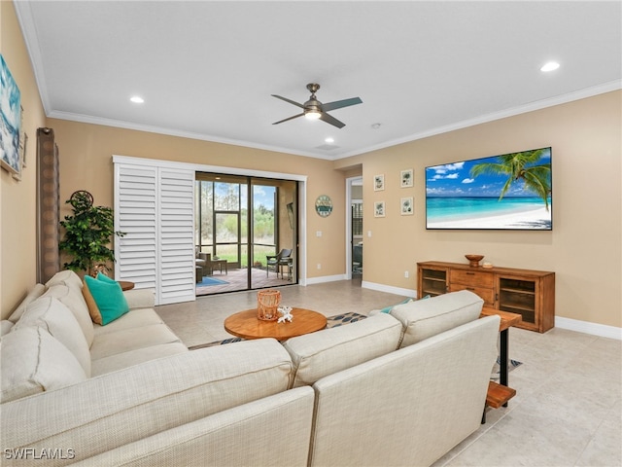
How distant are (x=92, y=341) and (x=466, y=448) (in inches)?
97.4

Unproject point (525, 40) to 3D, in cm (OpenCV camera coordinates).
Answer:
(180, -162, 274)

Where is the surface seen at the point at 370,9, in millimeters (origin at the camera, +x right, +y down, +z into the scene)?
(432, -1618, 2348)

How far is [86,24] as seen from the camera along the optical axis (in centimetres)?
254

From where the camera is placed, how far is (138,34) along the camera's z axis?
2660 millimetres

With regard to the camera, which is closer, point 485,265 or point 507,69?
point 507,69

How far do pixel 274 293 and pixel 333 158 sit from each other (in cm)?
521

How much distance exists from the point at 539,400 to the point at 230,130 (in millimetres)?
5078

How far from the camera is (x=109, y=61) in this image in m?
3.08

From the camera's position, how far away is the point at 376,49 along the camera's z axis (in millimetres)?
2869

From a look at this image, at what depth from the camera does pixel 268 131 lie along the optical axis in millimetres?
5344

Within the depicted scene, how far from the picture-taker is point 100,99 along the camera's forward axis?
13.1 ft

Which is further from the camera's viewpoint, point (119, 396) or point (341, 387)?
point (341, 387)

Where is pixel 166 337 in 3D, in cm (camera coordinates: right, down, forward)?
(-104, 74, 234)

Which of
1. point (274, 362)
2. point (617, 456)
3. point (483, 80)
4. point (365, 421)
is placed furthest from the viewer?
point (483, 80)

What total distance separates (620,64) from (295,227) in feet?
17.4

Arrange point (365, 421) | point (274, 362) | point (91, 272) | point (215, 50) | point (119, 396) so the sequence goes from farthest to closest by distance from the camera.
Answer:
1. point (91, 272)
2. point (215, 50)
3. point (365, 421)
4. point (274, 362)
5. point (119, 396)

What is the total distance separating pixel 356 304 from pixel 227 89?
3537 millimetres

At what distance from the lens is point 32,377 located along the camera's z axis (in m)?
0.84

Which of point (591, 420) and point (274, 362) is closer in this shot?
point (274, 362)

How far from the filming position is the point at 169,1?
7.47 ft

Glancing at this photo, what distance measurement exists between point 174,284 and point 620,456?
17.2ft

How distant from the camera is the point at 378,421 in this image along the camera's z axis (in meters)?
1.28
